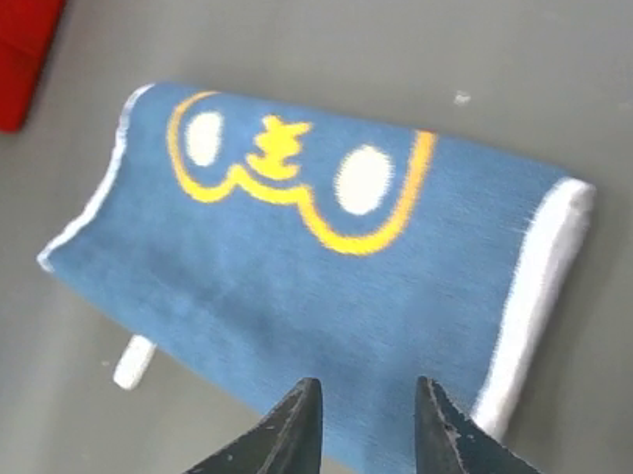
[request] Quick one: is the blue towel at pixel (278, 240) under 0.2m wide? Yes or no?
[reply] Yes.
